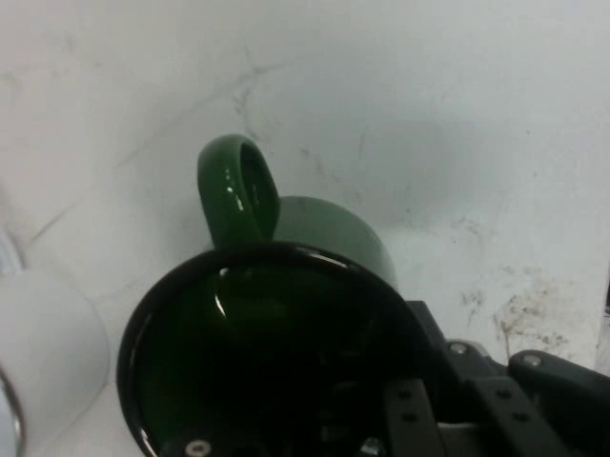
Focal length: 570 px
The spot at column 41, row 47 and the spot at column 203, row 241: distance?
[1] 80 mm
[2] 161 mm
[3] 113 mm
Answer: 3
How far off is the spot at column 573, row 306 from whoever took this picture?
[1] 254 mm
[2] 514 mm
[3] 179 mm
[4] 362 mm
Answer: 1
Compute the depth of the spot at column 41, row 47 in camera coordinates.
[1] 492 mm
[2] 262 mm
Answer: 2
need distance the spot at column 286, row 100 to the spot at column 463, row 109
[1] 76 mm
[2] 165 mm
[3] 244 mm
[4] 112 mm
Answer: 1
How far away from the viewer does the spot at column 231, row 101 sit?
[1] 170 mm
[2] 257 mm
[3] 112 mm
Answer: 2
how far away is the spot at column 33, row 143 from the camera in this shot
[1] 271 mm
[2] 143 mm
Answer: 1
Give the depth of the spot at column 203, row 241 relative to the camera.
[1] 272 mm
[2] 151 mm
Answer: 1
